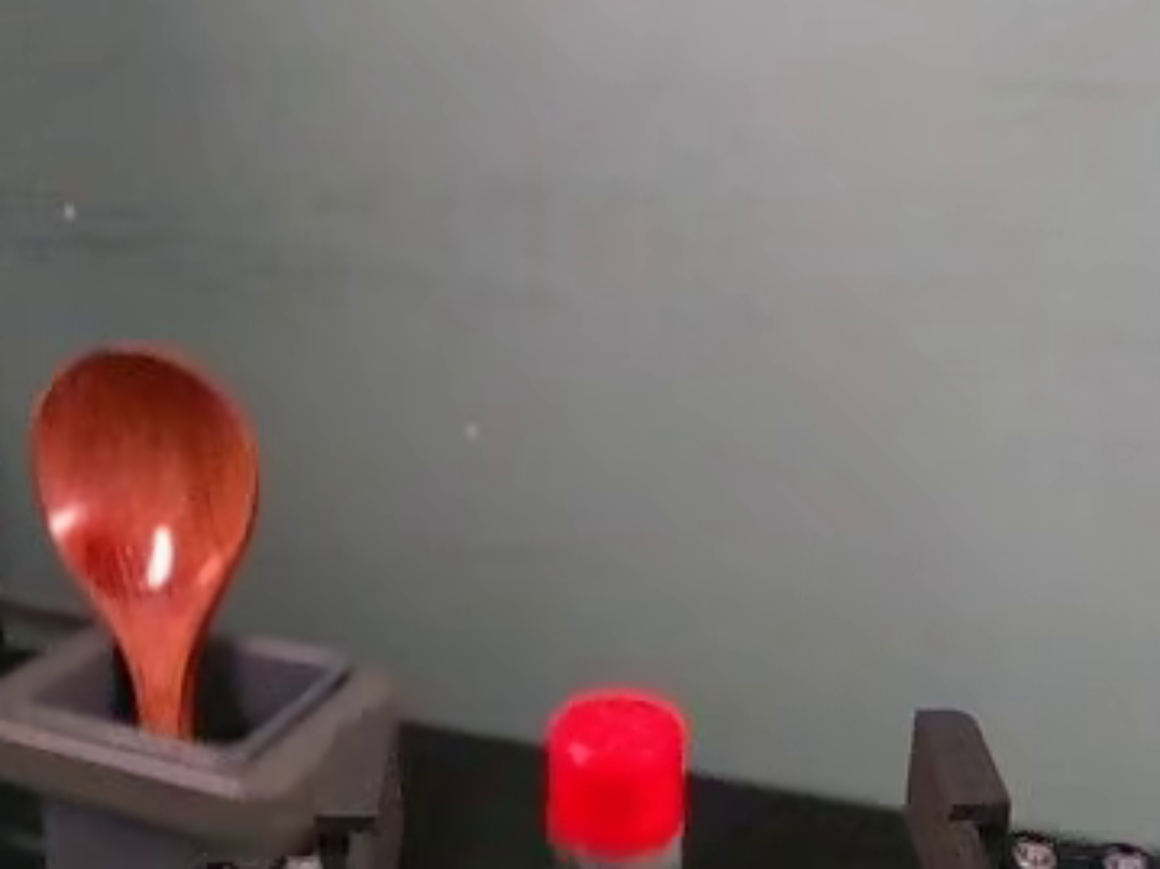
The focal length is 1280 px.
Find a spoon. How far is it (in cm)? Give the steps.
Location: (140, 450)
Opposite edges: (56, 544), (243, 544)
Span in the image = 243 - 56 = 187 px
Real span ~ 4.8 cm
Depth = focal length * real span / span in the image = 1280 * 4.8 / 187 = 32.9 cm
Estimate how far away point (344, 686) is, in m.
0.307
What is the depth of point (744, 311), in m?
0.807
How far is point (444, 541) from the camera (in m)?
0.905
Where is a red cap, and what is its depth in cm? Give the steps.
Location: (615, 741)
Opposite edges: (617, 692), (617, 857)
Span in the image = 857 - 692 = 165 px
Real span ~ 3.3 cm
Depth = focal length * real span / span in the image = 1280 * 3.3 / 165 = 25.6 cm
